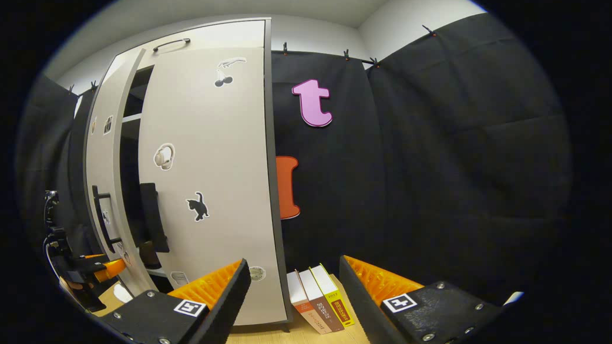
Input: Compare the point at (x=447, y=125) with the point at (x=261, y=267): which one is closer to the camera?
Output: point at (x=261, y=267)
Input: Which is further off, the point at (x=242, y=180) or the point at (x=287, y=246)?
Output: point at (x=287, y=246)
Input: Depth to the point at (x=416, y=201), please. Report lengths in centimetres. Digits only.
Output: 79
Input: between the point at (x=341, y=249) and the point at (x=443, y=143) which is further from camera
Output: point at (x=341, y=249)
